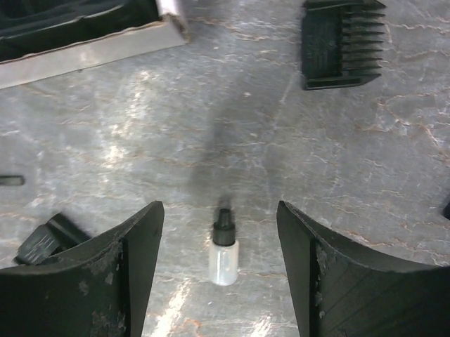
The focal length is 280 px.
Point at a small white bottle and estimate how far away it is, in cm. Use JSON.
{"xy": [223, 245], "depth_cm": 18.6}
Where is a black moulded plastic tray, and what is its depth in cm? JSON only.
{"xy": [35, 26], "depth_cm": 11.5}
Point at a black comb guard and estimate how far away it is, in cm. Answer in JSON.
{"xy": [341, 33], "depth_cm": 15.7}
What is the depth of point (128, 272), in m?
0.093
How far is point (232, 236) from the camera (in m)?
0.187
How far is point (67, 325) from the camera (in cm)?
6.1
